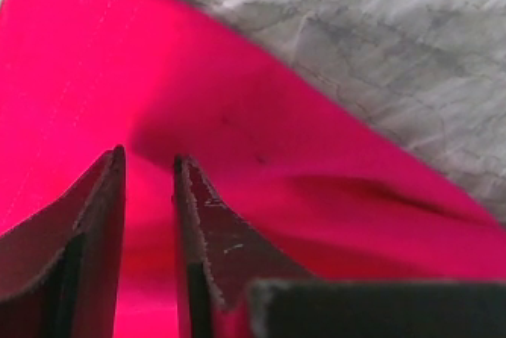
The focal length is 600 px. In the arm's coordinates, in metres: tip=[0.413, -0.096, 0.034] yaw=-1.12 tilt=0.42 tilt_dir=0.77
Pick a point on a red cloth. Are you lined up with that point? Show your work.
Red cloth: at (94, 61)
Going straight down, the gripper lands at: (160, 131)
Gap right in the image ≈ -0.018 m
Gap up in the image ≈ 0.020 m
Image right, in the arm's axes = (cos(yaw), sin(yaw)) = (cos(-1.12), sin(-1.12)) = (0.436, -0.900)
Image up, in the arm's axes = (-sin(yaw), cos(yaw)) = (0.900, 0.436)
Move = gap right × image right + gap up × image up = -0.018 × (0.436, -0.900) + 0.020 × (0.900, 0.436) = (0.010, 0.025) m
Goal = tip + move = (0.413, -0.096) + (0.010, 0.025) = (0.423, -0.071) m
Distance to move = √(0.010² + 0.025²) = 0.027 m
Lined up (within 0.02 m)? 0.027 ≥ 0.02, so no
